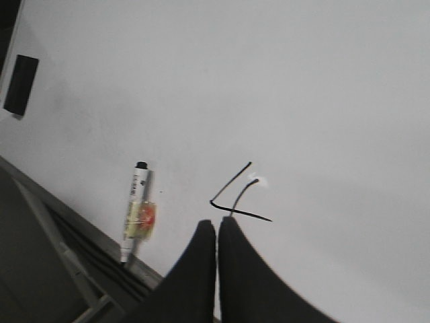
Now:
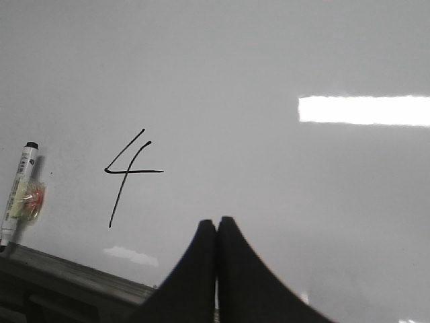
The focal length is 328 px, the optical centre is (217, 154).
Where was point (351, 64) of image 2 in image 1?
out of view
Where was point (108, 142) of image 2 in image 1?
[212, 169]
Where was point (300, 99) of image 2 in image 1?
out of view
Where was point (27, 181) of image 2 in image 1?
[139, 203]
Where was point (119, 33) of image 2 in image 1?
[222, 29]
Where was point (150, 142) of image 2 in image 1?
[258, 180]
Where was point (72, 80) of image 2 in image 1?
[175, 87]
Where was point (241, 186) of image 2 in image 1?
[372, 268]
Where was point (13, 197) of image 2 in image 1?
[128, 219]
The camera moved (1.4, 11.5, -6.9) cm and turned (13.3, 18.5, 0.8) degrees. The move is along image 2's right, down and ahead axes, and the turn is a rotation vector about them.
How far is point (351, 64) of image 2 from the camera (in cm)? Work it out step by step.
Same point in image 1: out of view, so can't triangulate
Estimated depth ≈ 32.4 cm
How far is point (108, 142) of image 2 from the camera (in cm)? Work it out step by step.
Same point in image 1: (212, 169)
Lens distortion: small
Corrected for the turn = (212, 169) rotated by (-13.3, -18.5, -0.8) degrees = (99, 253)
Disparity in y = 253 - 142 = 111 px
Pixels from centre = 253 - 154 = 99 px
Depth = (focal length · move down - pixels from centre · move ahead) / disparity = (328 · 11.5 - 99 · (-6.9)) / 111 = (3772 - (-683.1)) / 111 = 4455.1 / 111 = 40.1 cm
